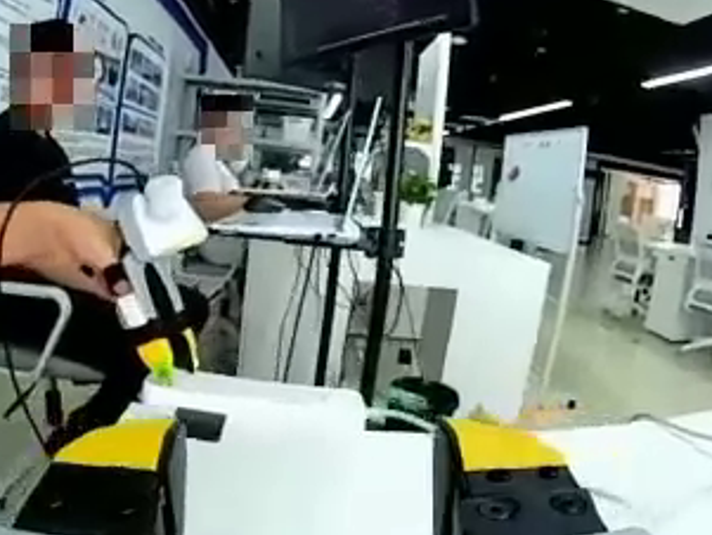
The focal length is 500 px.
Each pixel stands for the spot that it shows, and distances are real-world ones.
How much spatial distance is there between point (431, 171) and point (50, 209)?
304.8 centimetres

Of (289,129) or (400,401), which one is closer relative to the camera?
(400,401)

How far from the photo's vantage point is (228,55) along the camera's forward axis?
5.629 metres

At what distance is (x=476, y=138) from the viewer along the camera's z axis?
542.4 centimetres

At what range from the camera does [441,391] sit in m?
1.794

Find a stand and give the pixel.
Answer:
(374, 133)

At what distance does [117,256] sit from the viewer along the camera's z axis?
454 millimetres

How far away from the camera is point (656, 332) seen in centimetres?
370.7

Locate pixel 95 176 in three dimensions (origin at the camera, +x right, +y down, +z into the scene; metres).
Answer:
(-1.702, -0.563, 2.893)

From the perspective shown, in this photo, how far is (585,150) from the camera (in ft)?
6.884

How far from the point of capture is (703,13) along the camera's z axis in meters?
2.568

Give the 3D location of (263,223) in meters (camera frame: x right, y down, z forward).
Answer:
(-0.179, -0.084, 0.951)

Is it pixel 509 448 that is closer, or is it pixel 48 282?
pixel 509 448

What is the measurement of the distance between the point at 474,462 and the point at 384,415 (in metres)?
0.435

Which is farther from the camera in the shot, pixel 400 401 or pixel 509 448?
pixel 400 401

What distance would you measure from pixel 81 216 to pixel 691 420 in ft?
2.530

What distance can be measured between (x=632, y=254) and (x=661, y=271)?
1.865ft

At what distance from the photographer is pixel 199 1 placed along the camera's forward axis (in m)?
4.320
